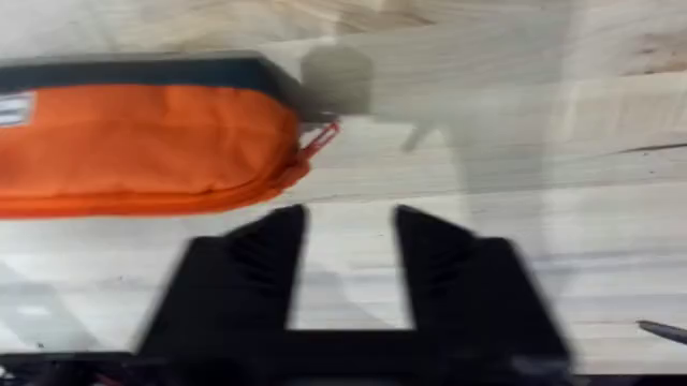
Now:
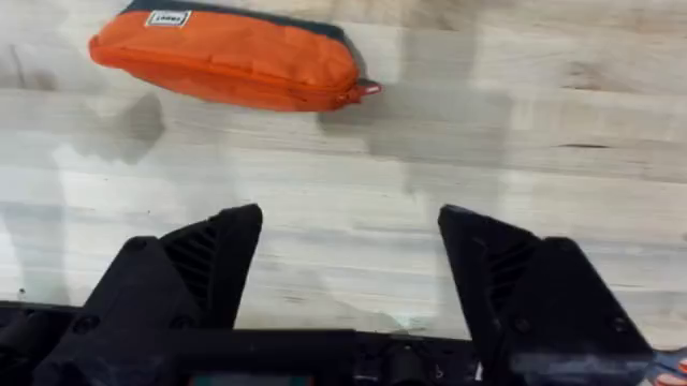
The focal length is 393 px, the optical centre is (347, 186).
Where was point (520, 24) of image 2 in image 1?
out of view
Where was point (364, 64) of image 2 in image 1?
[307, 95]
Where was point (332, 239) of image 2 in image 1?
[328, 281]
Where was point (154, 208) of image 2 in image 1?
[124, 275]
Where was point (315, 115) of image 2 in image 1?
hidden
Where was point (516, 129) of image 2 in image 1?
[550, 141]
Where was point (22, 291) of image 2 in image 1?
[40, 346]
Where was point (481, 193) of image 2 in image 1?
[506, 219]
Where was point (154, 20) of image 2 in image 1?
out of view
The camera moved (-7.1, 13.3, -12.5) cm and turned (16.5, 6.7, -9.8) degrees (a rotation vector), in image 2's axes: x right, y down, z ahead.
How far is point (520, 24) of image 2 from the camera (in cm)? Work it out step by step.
In image 1: out of view, so can't triangulate
Estimated depth ≈ 37.3 cm
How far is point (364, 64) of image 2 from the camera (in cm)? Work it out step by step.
In image 1: (307, 95)
Lens distortion: small
Without the rotation = (307, 95) rotated by (-16.5, -6.7, 9.8) degrees = (268, 199)
Parallax in y = 199 - 64 = 135 px
Pixels from centre = 199 - 186 = 13 px
Depth = (focal length · move down - pixels from centre · move ahead) / parallax = (393 · 13.3 - 13 · (-12.5)) / 135 = (5226.9 - (-162.5)) / 135 = 5389.4 / 135 = 39.9 cm
